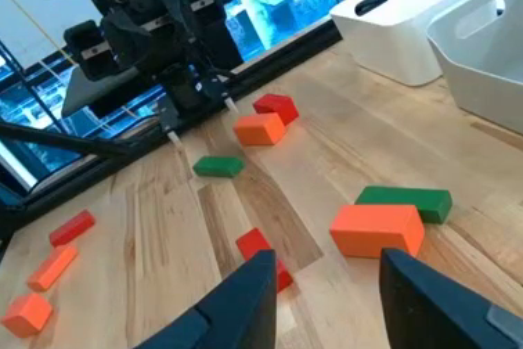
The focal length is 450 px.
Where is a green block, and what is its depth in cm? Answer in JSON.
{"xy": [430, 201], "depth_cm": 34.0}
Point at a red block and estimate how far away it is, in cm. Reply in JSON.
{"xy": [80, 222], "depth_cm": 61.5}
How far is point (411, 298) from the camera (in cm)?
8.3
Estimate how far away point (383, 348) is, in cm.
27.8
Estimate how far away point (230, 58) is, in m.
1.16
